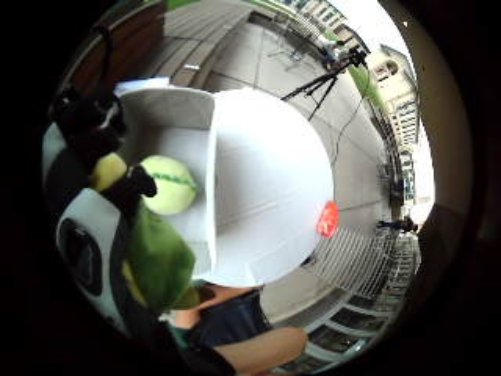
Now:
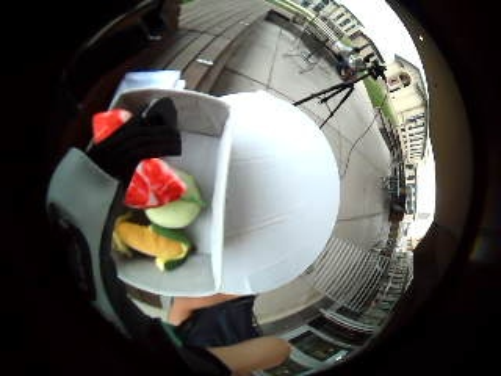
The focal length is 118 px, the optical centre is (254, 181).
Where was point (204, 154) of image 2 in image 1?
[196, 146]
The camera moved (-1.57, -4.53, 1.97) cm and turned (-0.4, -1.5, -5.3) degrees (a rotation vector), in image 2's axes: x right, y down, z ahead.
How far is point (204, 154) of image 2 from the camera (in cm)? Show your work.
In image 1: (196, 146)
Lens distortion: too large to triangulate
Estimated depth ≈ 29.8 cm
